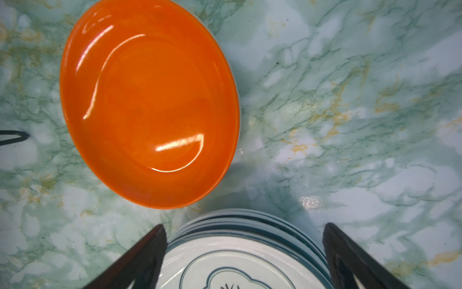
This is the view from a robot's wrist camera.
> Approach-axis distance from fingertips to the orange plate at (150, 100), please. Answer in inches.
Approximately 3.1 inches
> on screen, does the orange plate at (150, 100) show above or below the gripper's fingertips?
Above
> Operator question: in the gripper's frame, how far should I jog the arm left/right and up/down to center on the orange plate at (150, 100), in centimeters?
8.0 centimeters left and 5.4 centimeters up
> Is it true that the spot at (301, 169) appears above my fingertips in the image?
Yes
